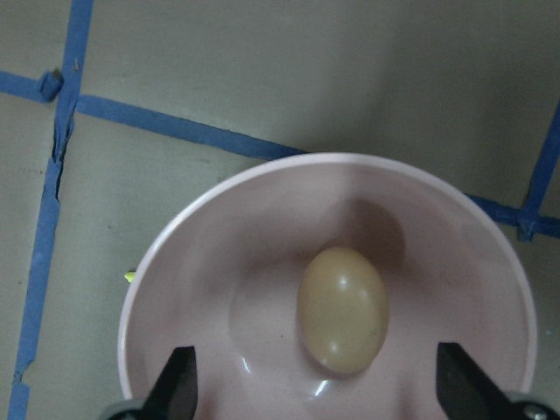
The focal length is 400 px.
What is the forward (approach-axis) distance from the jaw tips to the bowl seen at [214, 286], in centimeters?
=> 4.0cm
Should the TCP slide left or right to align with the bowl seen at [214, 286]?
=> left
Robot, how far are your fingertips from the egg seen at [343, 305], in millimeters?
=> 29mm
